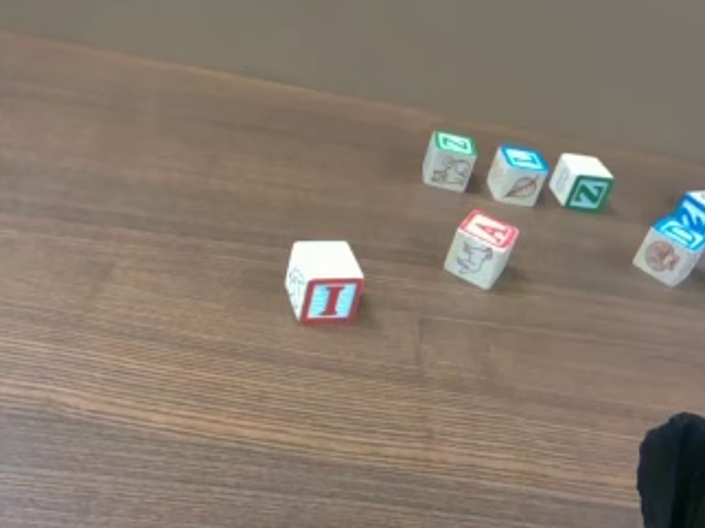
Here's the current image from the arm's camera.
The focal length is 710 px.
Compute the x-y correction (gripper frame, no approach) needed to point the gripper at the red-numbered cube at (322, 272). Right: 0.2 centimetres, down: 11.4 centimetres.
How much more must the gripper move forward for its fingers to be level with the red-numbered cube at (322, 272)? About 22.9 centimetres.
